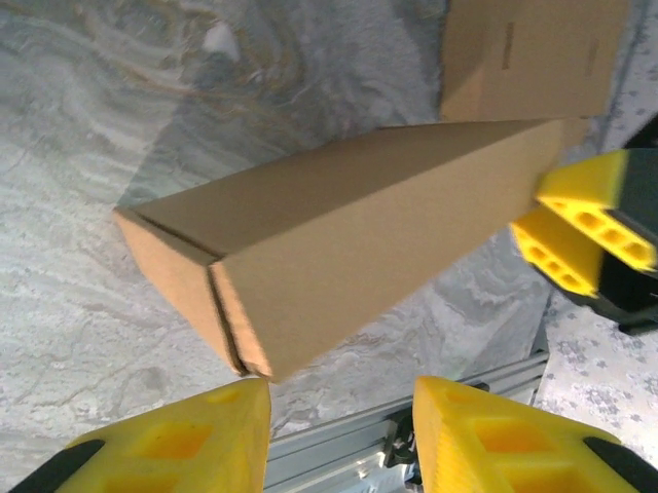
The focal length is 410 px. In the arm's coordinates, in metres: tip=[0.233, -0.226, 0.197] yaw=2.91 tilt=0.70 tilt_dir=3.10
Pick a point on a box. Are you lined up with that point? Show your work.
Box: pixel (280, 256)
Where the gripper would land if lowered straight down: (275, 346)
Gap right in the image ≈ 0.009 m
Gap up in the image ≈ 0.024 m
Image right, in the arm's axes = (cos(yaw), sin(yaw)) = (cos(2.91), sin(2.91)) = (-0.973, 0.230)
Image up, in the arm's axes = (-sin(yaw), cos(yaw)) = (-0.230, -0.973)
Move = gap right × image right + gap up × image up = 0.009 × (-0.973, 0.230) + 0.024 × (-0.230, -0.973) = (-0.014, -0.021) m
Target = tip + move = (0.233, -0.226) + (-0.014, -0.021) = (0.219, -0.247) m
Length of the move = √((-0.014)² + (-0.021)²) = 0.025 m
Lined up (within 0.02 m)? 0.025 ≥ 0.02, so no
